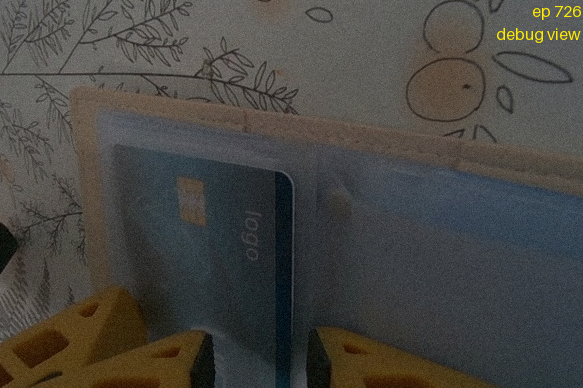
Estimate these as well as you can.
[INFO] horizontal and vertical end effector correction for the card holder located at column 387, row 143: 24 mm to the right, then 45 mm up
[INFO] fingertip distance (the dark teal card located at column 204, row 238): 32 mm
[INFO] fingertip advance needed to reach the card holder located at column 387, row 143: 7 mm
